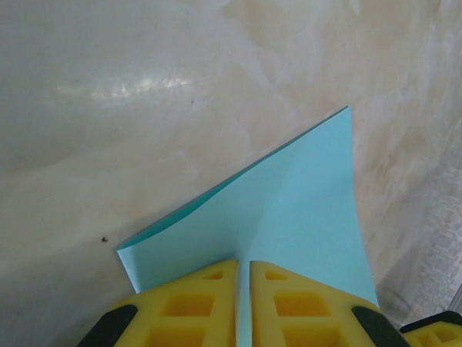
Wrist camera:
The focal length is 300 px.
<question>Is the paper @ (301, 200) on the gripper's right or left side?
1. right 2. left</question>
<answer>1. right</answer>
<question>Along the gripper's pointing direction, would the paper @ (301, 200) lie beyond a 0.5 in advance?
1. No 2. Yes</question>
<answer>2. Yes</answer>
